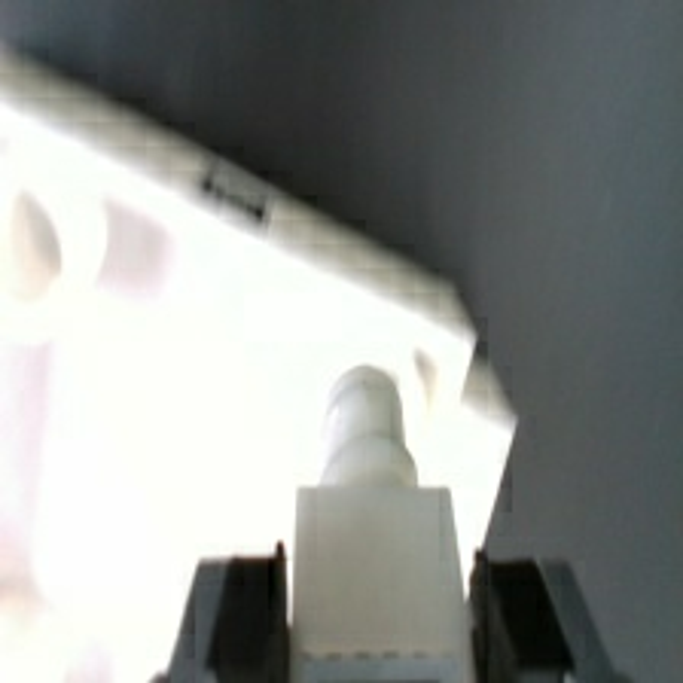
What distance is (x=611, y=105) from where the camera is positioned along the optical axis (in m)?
0.172

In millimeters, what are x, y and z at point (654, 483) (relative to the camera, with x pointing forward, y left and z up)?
(204, -130, -35)

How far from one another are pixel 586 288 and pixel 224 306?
0.137 m

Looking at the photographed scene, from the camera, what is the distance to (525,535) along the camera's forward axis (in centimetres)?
20.6

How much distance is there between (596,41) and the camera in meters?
0.167

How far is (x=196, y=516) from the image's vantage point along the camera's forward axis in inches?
7.64

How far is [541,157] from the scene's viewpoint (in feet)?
0.572

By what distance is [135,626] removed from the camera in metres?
0.204

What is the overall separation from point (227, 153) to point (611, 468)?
0.557 ft

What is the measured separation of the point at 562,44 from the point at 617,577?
0.438ft

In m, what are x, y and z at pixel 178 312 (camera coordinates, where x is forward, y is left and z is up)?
(0.175, 0.061, 0.005)

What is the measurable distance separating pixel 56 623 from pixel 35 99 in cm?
12.0

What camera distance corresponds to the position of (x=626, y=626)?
219 millimetres

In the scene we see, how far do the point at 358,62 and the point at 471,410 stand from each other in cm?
7.8

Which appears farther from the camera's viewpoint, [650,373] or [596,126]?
[650,373]

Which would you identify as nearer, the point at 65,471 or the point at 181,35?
the point at 181,35

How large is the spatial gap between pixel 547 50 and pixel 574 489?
102mm

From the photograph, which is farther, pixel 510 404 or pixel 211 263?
pixel 510 404

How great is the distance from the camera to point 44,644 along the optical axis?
0.633 ft

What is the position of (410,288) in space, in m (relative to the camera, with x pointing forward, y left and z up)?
(0.169, -0.022, 0.009)

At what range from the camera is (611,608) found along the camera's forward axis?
21.7cm
